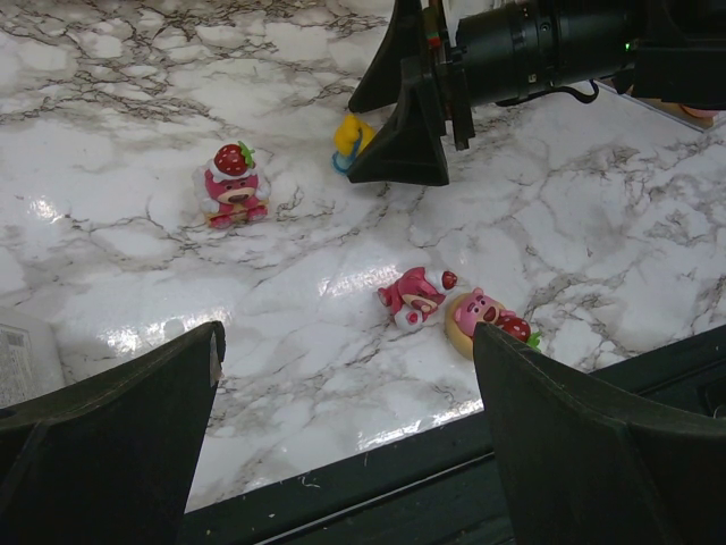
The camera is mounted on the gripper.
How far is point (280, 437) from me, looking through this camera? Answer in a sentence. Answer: The range from the camera to point (280, 437) is 32.3 centimeters.
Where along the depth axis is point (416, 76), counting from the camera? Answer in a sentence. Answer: Along the camera's viewing axis, point (416, 76) is 25.0 centimeters out.
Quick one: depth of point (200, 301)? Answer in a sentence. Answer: In this image, the depth of point (200, 301) is roughly 32.9 centimeters.
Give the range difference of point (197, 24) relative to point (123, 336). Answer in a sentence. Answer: The extra depth of point (197, 24) over point (123, 336) is 7.1 centimeters.
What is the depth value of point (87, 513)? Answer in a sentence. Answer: The range from the camera to point (87, 513) is 7.8 centimeters.
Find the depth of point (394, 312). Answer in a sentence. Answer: From the viewpoint of this photo, point (394, 312) is 35.1 centimeters away.
